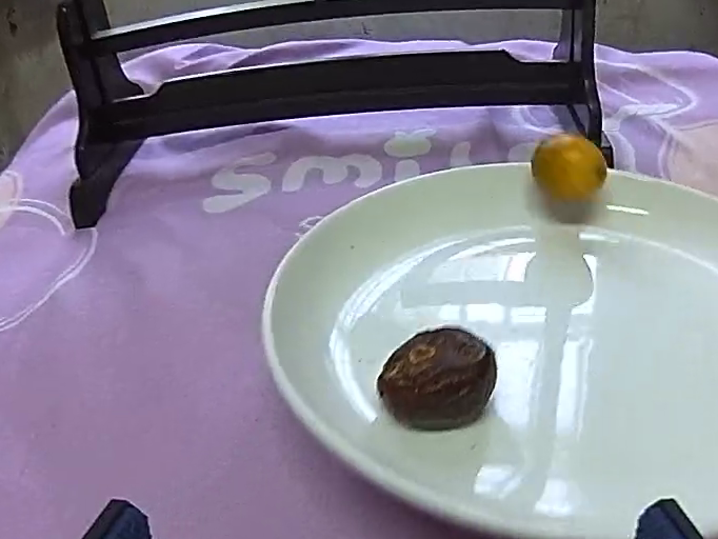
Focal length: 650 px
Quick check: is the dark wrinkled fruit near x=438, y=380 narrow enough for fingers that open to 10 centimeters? Yes.
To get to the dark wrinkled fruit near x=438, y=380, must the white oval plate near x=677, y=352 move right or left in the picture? Left.
